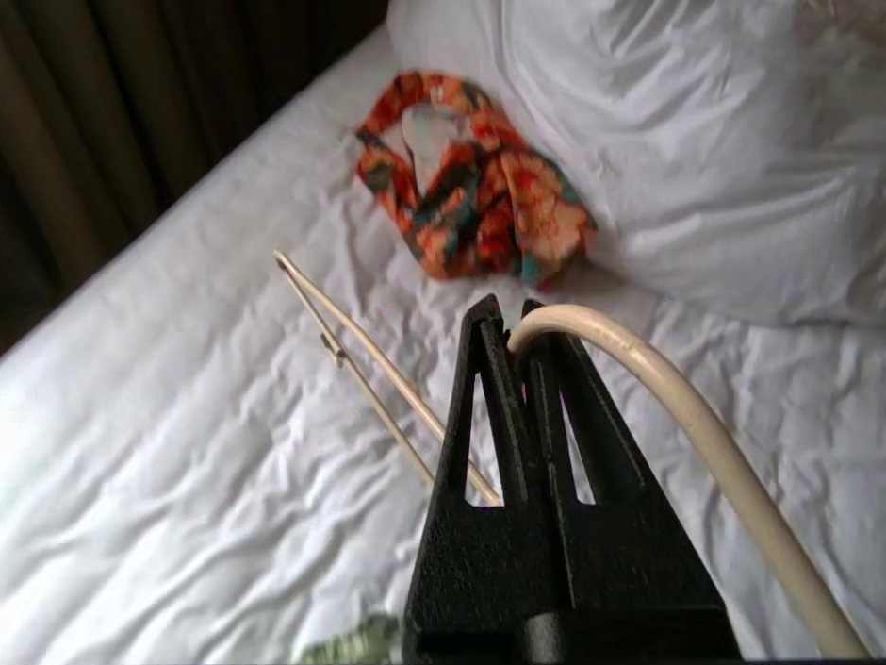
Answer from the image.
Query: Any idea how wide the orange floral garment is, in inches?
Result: approximately 8.7 inches
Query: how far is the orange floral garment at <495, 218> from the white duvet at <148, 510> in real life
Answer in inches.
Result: approximately 20.8 inches
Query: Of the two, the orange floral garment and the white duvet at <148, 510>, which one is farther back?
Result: the orange floral garment
